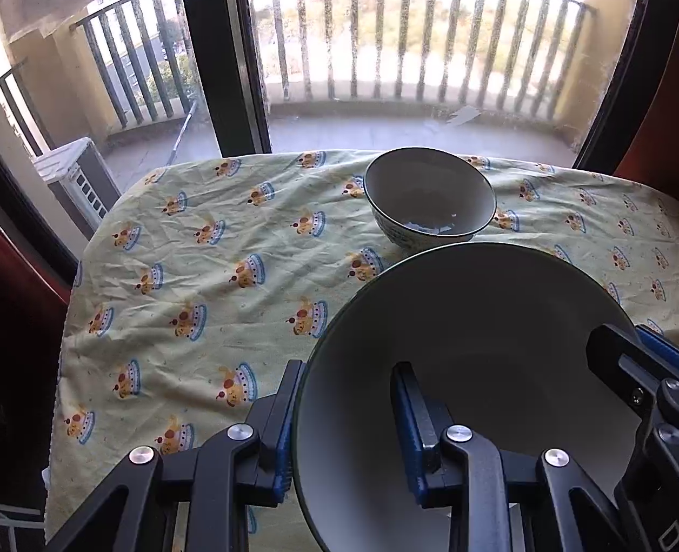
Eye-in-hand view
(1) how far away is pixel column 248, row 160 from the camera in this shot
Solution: 42.9cm
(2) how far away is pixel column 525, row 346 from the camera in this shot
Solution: 11.7cm
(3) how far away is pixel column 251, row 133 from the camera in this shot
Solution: 54.4cm
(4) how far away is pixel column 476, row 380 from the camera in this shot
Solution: 12.0cm
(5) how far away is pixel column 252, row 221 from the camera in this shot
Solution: 36.2cm
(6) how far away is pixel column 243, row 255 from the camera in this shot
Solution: 33.4cm
